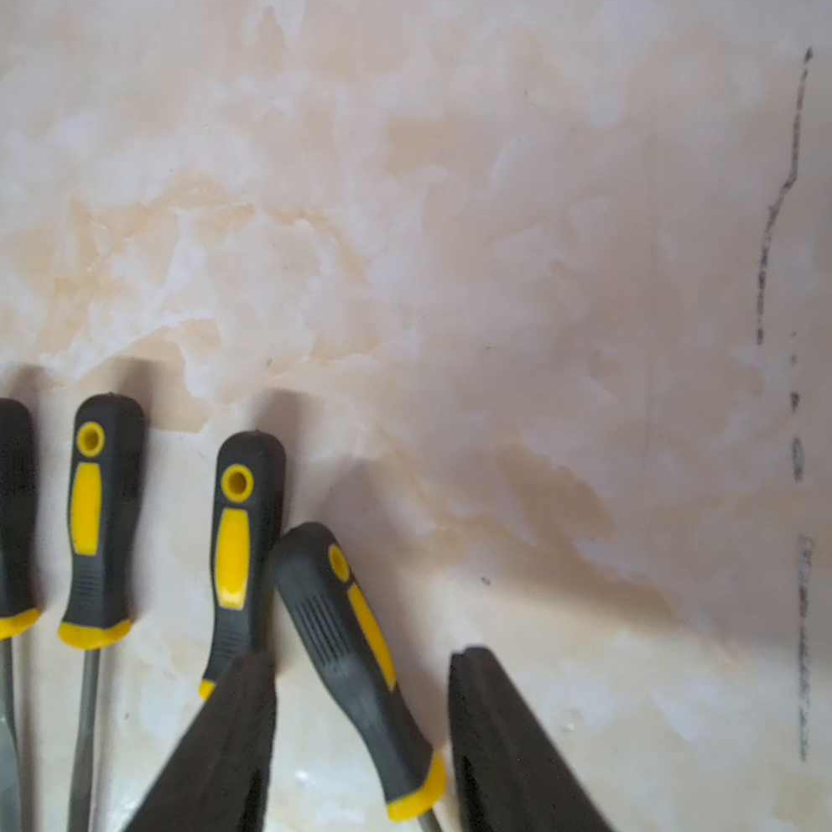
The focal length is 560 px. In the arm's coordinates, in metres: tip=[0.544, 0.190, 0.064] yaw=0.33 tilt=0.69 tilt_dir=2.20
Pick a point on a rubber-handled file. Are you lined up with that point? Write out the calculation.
Rubber-handled file: pixel (329, 595)
Spot straight below the gripper: (395, 641)
Gap right in the picture ≈ -0.014 m
Gap up in the picture ≈ 0.010 m
Picture right, in the arm's axes = (cos(yaw), sin(yaw)) = (cos(0.33), sin(0.33)) = (0.946, 0.324)
Picture up, in the arm's axes = (-sin(yaw), cos(yaw)) = (-0.324, 0.946)
Move = gap right × picture right + gap up × picture up = -0.014 × (0.946, 0.324) + 0.010 × (-0.324, 0.946) = (-0.016, 0.005) m
Target = tip + move = (0.544, 0.190) + (-0.016, 0.005) = (0.528, 0.195) m
Length of the move = √((-0.016)² + 0.005²) = 0.017 m
Lined up (within 0.02 m)? 0.017 < 0.02, so yes
